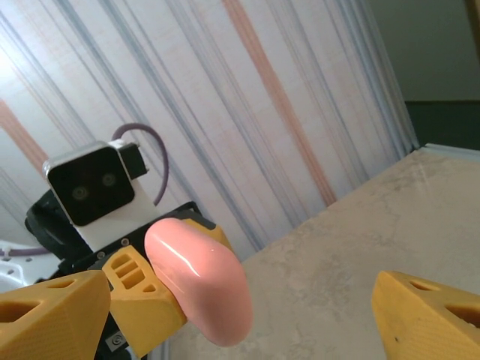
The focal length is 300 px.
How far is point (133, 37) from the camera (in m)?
0.612
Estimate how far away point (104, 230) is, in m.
0.190
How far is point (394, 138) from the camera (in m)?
0.776
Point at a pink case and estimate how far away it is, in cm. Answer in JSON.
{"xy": [204, 274], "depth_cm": 10.1}
